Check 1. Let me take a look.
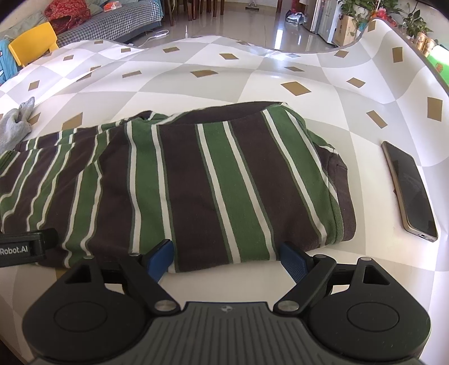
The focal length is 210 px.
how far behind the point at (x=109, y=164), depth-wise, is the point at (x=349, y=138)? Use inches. 2
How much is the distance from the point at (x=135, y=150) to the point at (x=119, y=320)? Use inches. 7
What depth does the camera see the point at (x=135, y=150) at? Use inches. 8
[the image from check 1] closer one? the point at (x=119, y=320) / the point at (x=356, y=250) point at (x=119, y=320)
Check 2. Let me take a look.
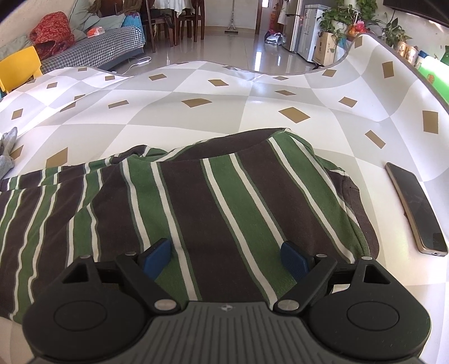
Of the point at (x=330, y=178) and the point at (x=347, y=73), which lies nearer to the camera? point at (x=330, y=178)
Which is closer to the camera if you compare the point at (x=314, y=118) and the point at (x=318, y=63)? point at (x=314, y=118)
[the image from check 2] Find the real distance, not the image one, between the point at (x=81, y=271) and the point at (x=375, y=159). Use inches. 15
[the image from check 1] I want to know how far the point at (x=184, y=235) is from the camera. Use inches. 7
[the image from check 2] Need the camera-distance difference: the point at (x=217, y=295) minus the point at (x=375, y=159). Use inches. -5
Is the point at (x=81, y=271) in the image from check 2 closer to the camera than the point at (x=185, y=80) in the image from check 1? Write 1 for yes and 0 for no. 1
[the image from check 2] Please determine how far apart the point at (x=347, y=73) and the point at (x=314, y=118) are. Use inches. 14
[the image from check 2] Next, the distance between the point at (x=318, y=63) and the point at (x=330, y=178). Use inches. 83
